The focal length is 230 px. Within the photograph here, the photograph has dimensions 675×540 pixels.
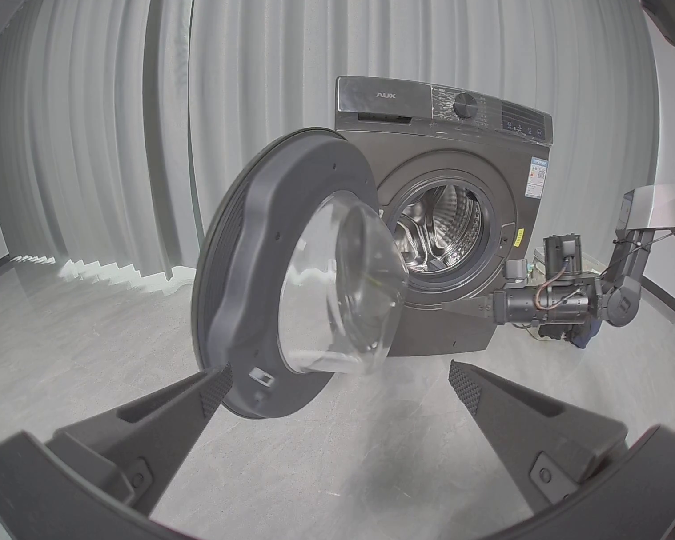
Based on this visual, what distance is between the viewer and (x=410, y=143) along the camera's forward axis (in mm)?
464

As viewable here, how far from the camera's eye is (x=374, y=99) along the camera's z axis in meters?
0.417

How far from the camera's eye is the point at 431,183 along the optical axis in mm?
508

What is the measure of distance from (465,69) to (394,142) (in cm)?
81.2

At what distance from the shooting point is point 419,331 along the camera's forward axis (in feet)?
2.377

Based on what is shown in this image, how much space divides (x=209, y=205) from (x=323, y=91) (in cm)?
75.5

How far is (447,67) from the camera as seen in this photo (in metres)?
0.745

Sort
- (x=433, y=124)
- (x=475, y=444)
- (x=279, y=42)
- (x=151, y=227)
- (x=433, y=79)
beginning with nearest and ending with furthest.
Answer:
(x=433, y=124) < (x=475, y=444) < (x=279, y=42) < (x=433, y=79) < (x=151, y=227)

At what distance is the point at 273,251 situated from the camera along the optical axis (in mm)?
216

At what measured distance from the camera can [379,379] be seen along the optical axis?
726mm

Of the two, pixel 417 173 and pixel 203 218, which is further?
pixel 203 218

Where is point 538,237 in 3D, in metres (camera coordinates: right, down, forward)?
(1.249, -0.180, 1.152)

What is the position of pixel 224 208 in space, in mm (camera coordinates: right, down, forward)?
(-102, -54, 191)

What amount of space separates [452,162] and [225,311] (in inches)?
22.00

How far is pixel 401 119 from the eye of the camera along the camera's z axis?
1.447 ft

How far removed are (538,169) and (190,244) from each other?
1.507 metres

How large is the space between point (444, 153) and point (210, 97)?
1011 mm

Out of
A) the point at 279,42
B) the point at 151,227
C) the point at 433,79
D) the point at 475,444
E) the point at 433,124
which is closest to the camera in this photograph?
the point at 433,124

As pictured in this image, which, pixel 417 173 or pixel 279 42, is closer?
pixel 417 173

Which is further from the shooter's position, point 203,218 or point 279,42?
point 203,218

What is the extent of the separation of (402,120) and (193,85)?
0.987 meters

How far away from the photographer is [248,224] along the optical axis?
20.4cm

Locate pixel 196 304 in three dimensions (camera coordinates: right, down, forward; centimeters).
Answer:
(-12.6, 3.3, 18.8)
